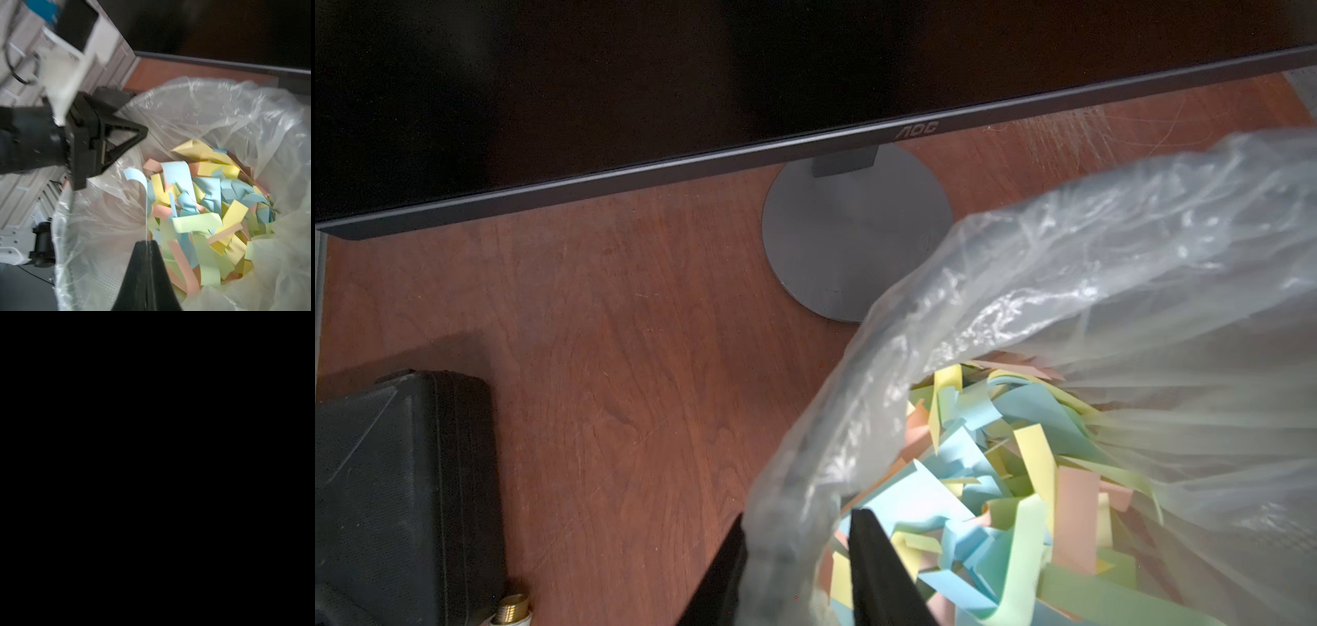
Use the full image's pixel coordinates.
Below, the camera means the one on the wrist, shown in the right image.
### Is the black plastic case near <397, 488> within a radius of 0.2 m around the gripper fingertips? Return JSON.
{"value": false}

